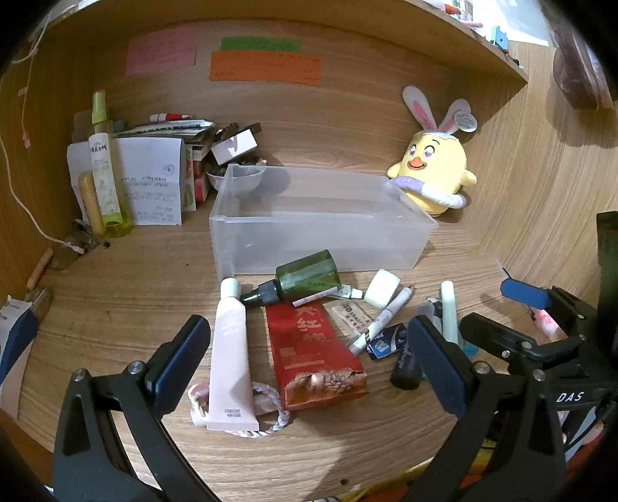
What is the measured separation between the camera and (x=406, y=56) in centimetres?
34.5

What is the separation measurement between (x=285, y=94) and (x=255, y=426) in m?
0.476

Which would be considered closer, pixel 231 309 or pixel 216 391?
pixel 216 391

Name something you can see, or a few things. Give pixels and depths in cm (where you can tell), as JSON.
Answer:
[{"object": "red packet", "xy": [313, 355], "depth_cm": 15.2}, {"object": "green bottle", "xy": [304, 275], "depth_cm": 20.8}, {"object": "empty clear plastic bin", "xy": [320, 228]}, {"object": "pink tube", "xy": [231, 355], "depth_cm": 15.8}, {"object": "yellow bunny-eared plush", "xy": [432, 178], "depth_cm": 38.1}, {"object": "yellow spray bottle", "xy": [104, 170]}]

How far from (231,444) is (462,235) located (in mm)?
502

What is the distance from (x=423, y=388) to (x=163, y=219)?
391 millimetres

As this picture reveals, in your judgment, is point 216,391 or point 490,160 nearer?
point 216,391

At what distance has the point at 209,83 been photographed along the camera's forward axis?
0.324m

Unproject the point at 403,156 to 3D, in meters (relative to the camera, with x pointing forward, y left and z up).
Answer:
(0.499, -0.224, 0.222)

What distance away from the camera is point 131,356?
0.495ft

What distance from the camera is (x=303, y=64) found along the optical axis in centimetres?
34.1

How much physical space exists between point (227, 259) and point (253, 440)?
17.2 centimetres

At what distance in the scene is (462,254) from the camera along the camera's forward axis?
1.162 ft

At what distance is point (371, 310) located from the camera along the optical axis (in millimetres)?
235

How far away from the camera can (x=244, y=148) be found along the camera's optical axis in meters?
0.353

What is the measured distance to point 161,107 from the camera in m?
0.321

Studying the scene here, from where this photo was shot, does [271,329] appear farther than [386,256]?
No

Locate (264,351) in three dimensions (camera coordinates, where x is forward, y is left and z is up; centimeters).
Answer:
(18.7, 3.8, -8.6)
